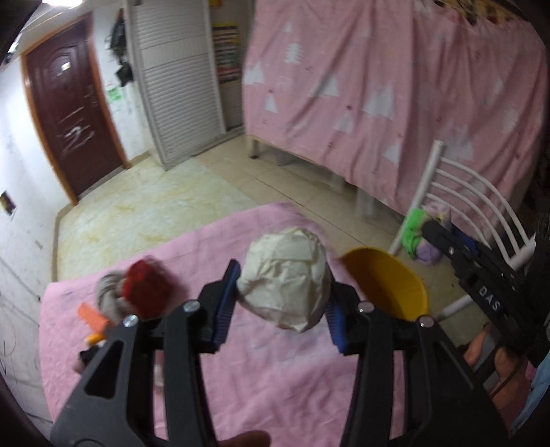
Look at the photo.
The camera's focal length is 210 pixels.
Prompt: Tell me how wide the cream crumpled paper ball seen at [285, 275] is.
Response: about 41 millimeters

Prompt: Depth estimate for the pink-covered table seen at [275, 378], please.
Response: about 177 millimeters

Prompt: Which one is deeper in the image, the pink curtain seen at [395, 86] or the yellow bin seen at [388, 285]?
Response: the pink curtain

